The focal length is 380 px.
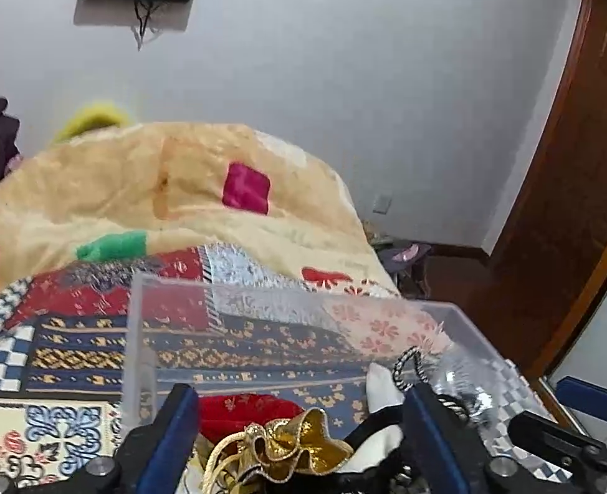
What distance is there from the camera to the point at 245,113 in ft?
4.611

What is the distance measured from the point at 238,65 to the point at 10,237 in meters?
1.102

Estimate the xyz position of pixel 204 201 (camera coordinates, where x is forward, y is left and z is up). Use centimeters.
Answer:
(60.6, 16.0, 7.5)

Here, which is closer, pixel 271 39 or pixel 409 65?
pixel 271 39

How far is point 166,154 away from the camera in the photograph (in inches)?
23.69

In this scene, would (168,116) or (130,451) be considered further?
(168,116)

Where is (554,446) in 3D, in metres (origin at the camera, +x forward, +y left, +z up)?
(0.125, -0.112, -0.084)

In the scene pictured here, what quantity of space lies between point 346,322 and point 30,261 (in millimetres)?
426

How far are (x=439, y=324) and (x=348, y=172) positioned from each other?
1.438 m

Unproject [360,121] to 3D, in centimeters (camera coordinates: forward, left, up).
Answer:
(157.7, -24.2, 54.4)

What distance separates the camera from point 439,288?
178.3cm

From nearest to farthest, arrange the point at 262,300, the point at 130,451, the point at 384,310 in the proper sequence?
the point at 130,451 < the point at 262,300 < the point at 384,310

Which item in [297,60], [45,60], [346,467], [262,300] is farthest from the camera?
[297,60]

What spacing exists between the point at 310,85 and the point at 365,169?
0.473 metres

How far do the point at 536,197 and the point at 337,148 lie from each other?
1205mm

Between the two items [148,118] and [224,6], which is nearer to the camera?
[224,6]

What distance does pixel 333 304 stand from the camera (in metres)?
0.272

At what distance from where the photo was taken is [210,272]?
403 millimetres

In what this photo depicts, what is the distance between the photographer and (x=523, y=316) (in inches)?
70.52

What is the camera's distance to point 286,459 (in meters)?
0.117

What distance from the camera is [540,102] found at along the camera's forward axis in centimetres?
180.9

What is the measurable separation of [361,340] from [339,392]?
4.5 cm

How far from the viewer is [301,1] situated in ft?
4.052
